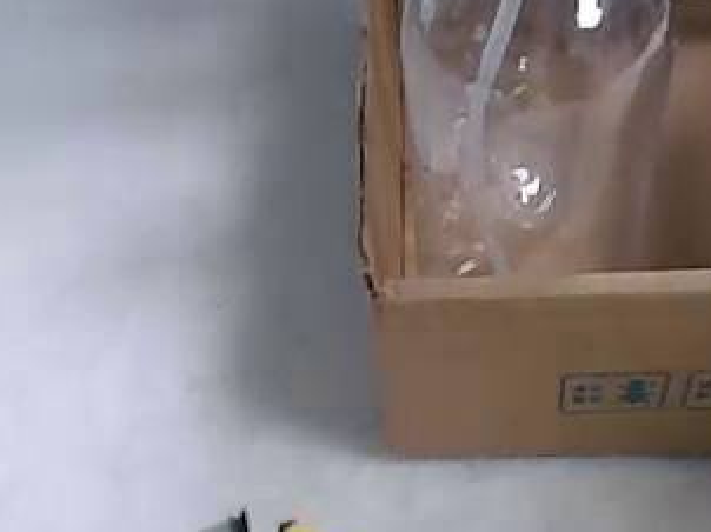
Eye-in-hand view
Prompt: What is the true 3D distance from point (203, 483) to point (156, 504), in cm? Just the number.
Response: 1.2

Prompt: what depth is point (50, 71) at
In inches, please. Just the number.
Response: 13.9

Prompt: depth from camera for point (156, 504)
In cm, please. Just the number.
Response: 24.8

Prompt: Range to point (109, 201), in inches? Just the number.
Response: 12.3

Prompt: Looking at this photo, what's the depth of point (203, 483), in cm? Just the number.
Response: 25.1

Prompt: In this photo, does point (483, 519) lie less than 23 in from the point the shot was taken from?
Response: Yes

